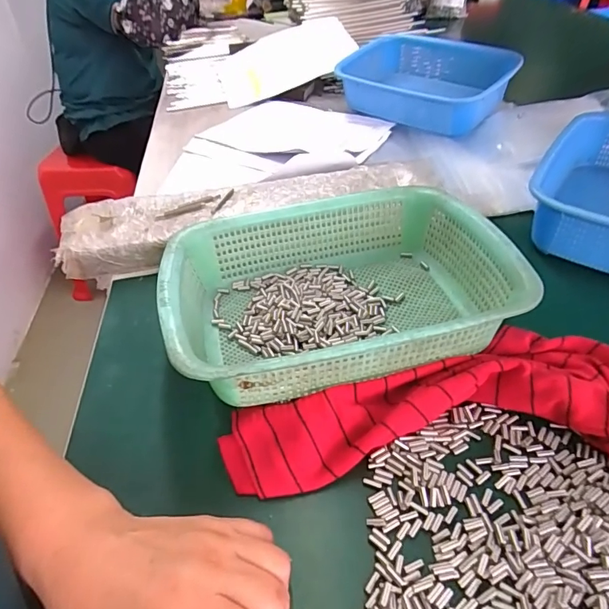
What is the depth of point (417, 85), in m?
0.76
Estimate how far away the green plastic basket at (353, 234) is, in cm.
41.7
